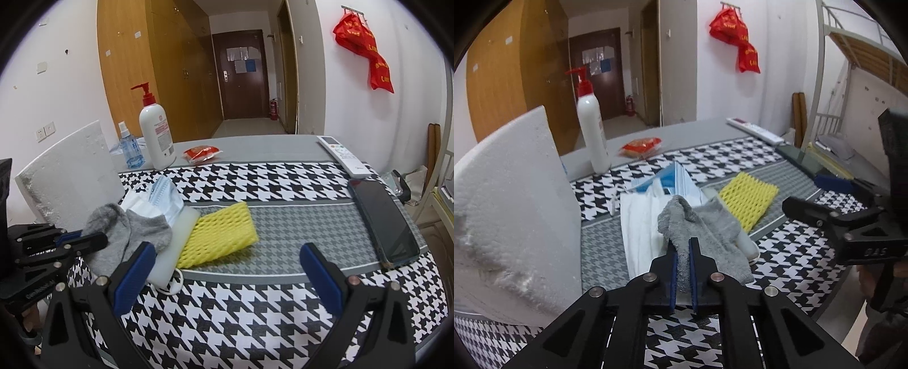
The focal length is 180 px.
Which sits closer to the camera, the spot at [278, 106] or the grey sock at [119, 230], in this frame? The grey sock at [119, 230]
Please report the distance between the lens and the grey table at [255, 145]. 41.5 centimetres
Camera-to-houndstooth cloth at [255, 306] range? 13.2 centimetres
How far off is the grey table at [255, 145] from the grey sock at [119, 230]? 35.3 centimetres
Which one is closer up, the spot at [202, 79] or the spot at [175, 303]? The spot at [175, 303]
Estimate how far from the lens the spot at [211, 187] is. 29.2 centimetres
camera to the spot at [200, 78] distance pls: 216.2 centimetres
